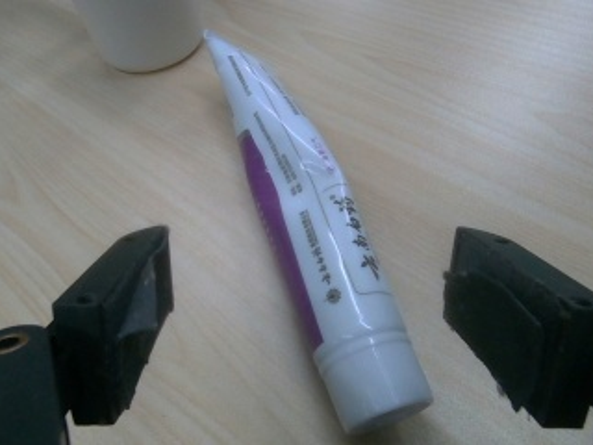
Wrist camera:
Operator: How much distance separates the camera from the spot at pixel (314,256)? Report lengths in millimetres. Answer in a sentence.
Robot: The spot at pixel (314,256) has a depth from the camera of 133 mm.
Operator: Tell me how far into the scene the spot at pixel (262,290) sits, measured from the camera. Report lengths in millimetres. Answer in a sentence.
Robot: The range from the camera to the spot at pixel (262,290) is 157 mm.
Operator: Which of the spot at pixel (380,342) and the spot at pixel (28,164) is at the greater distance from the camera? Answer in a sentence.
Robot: Comparing how far the spot at pixel (380,342) and the spot at pixel (28,164) are from the camera, the farther is the spot at pixel (28,164).
